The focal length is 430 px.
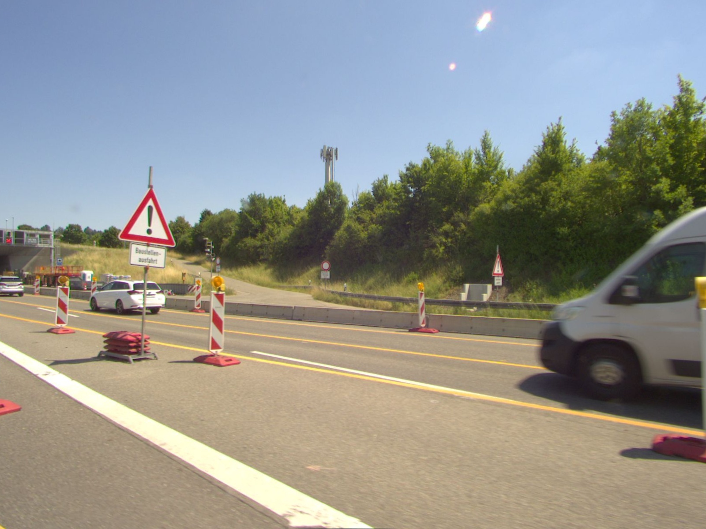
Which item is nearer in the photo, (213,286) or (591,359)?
(591,359)

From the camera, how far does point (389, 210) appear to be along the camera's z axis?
42673 mm

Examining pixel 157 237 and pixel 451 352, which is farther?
pixel 451 352

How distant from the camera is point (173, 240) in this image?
8.48 metres

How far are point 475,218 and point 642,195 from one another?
9244mm

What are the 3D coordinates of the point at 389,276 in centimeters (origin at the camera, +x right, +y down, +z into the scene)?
(288, 93, 3449)

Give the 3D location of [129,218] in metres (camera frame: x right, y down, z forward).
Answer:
(-4.23, -0.84, 8.09)

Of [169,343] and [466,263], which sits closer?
[169,343]

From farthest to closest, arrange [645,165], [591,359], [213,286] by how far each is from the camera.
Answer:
[213,286]
[645,165]
[591,359]

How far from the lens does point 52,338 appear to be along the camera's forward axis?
10.7 metres

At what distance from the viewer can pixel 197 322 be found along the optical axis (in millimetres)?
15742

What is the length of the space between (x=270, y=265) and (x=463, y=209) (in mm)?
34570

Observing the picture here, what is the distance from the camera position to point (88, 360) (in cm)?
783

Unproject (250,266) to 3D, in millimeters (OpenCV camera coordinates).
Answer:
(-15128, 344, 63879)

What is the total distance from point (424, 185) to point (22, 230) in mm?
74338

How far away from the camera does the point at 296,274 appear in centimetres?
5244

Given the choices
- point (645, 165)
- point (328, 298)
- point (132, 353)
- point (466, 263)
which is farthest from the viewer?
point (328, 298)

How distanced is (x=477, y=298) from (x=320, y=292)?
1306 centimetres

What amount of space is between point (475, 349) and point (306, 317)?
843cm

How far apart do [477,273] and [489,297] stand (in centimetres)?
274

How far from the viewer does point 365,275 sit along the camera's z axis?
3864 cm

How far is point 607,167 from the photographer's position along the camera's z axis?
23.7 m

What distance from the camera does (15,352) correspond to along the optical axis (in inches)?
353
